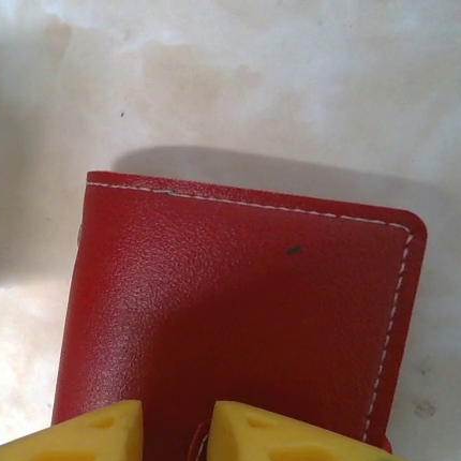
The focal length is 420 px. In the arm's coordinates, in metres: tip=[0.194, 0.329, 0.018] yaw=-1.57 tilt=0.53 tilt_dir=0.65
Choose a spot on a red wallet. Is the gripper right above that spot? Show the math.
Red wallet: pixel (262, 299)
Spot straight below the gripper: (183, 420)
Error right in the picture ≈ 0.017 m
Error up in the picture ≈ 0.027 m
Picture right, in the arm's axes = (cos(yaw), sin(yaw)) = (cos(-1.57), sin(-1.57)) = (0.001, -1.000)
Picture up, in the arm's axes = (-sin(yaw), cos(yaw)) = (1.000, 0.001)
Move = error right × picture right + error up × picture up = 0.017 × (0.001, -1.000) + 0.027 × (1.000, 0.001) = (0.027, -0.017) m
Goal = tip + move = (0.194, 0.329) + (0.027, -0.017) = (0.221, 0.312) m
Length of the move = √(0.027² + (-0.017)²) = 0.032 m
Lined up (within 0.02 m)? 0.032 ≥ 0.02, so no
